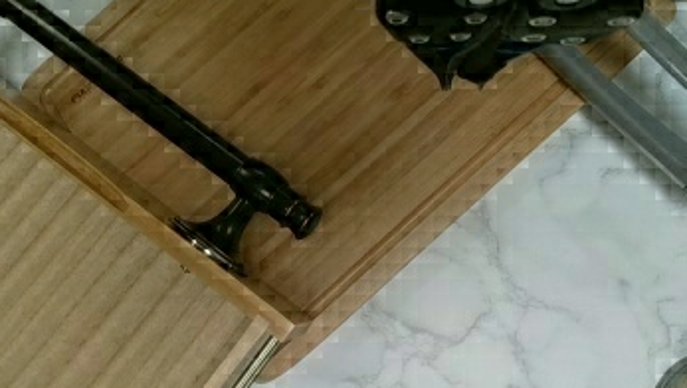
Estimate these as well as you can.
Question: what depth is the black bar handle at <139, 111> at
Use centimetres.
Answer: around 38.7 cm

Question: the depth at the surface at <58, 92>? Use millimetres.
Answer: around 459 mm

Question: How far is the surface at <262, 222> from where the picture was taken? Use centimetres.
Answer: around 43.3 cm

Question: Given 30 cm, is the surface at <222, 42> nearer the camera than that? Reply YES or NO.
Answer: NO

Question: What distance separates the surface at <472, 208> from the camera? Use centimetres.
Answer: around 44.0 cm

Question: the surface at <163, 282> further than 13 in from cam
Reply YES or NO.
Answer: YES

